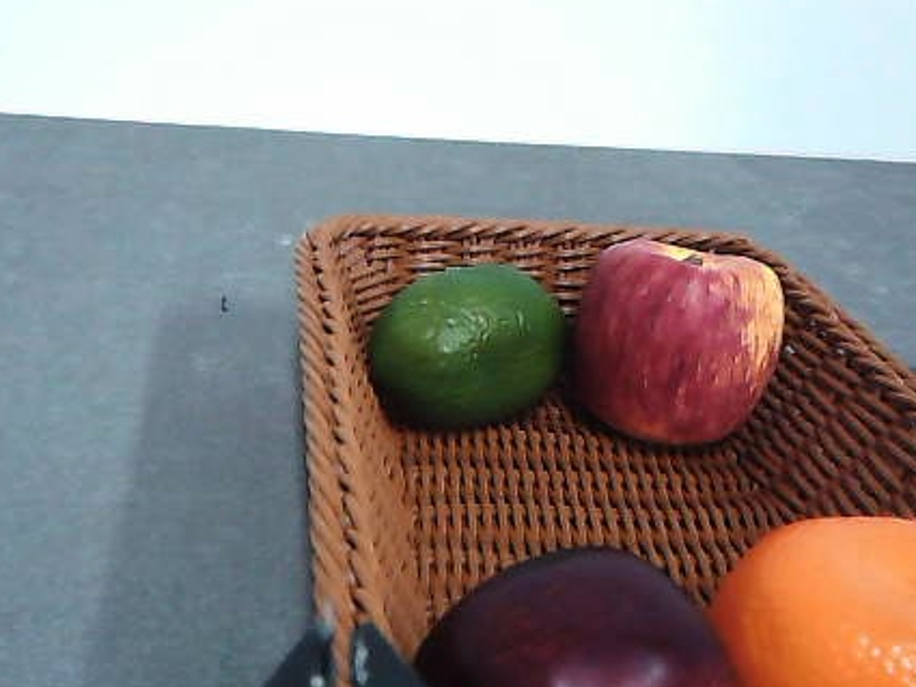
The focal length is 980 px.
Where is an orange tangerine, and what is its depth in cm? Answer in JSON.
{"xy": [867, 664], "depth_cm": 20.6}
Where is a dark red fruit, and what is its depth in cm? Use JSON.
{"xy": [593, 683], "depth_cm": 19.2}
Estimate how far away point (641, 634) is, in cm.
20.0
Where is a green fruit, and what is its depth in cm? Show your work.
Pixel: (468, 347)
Endpoints: (371, 361), (565, 332)
Span in the image = √((565 - 371)² + (361 - 332)²) = 196 px
Real span ≈ 7.2 cm
Depth = focal length · real span / span in the image = 980 · 7.2 / 196 = 36.0 cm
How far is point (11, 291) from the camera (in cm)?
46.2
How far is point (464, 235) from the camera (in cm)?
40.1
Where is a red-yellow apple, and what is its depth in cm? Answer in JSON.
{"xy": [679, 337], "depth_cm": 32.8}
